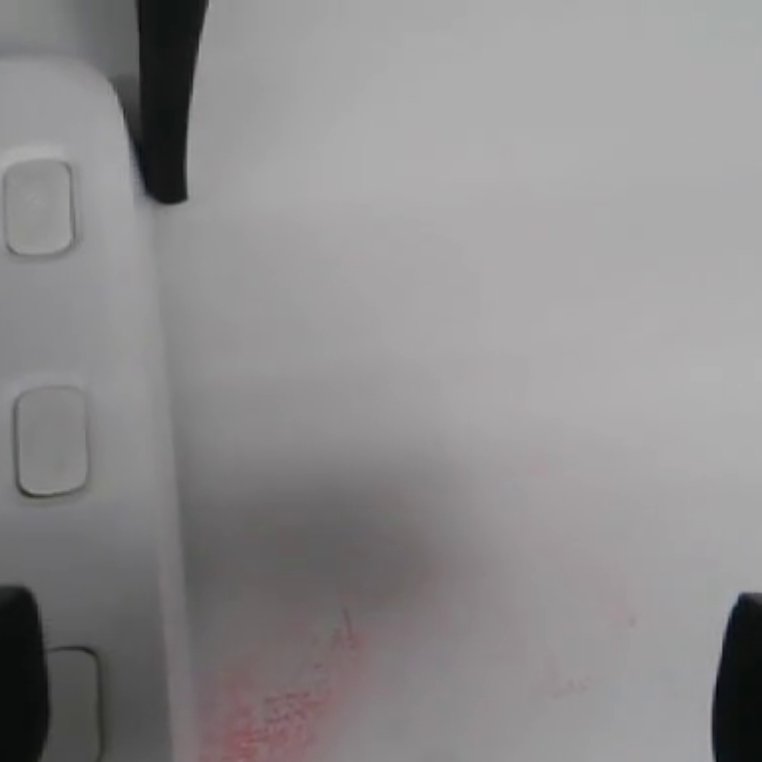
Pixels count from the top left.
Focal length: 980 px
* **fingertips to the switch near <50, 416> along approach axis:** 5.0 cm
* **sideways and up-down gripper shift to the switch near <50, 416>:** 5.3 cm to the left, then 2.1 cm up
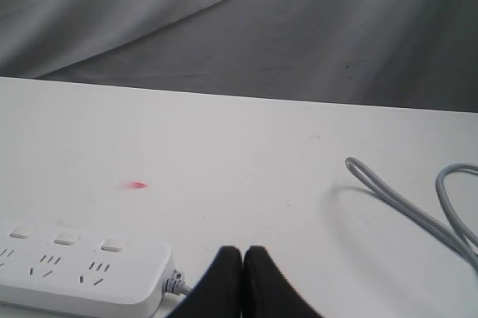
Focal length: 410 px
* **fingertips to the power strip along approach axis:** 17.8 cm
